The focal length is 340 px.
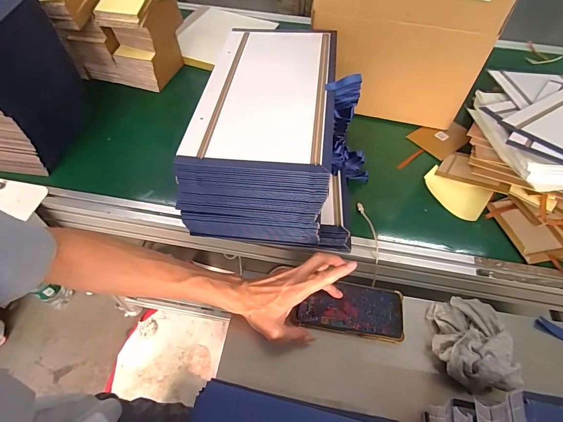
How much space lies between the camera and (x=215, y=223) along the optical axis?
1.698 feet

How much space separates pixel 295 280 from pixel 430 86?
0.55 metres

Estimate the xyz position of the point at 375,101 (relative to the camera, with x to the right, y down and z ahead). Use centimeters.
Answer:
(22.4, -26.3, 80.4)

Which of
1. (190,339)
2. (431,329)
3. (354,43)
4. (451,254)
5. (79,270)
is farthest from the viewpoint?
(190,339)

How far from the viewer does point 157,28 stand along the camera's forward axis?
824 millimetres

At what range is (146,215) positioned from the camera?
2.114 ft

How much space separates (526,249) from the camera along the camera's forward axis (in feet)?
2.06

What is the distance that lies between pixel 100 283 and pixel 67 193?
33.7 cm

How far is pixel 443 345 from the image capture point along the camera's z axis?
48.1cm

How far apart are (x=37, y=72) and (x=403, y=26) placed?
0.72 metres

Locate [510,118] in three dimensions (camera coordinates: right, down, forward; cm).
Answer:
(47.5, -19.2, 69.8)

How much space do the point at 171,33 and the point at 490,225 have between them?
0.87 m

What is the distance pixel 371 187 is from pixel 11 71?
2.391 ft

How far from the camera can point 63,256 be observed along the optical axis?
16.24 inches

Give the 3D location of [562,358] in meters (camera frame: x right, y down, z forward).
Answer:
(0.424, 0.223, 0.509)

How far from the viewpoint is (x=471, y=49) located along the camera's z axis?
2.152 ft

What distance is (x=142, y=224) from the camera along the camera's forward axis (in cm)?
65.1

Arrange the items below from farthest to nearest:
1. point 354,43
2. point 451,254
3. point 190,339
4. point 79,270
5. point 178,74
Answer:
1. point 190,339
2. point 178,74
3. point 354,43
4. point 451,254
5. point 79,270

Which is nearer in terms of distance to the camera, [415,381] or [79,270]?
[79,270]

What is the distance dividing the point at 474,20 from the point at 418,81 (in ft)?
0.48

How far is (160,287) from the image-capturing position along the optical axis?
0.45 m

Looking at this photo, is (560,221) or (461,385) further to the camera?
(560,221)

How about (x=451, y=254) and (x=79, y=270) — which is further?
(x=451, y=254)
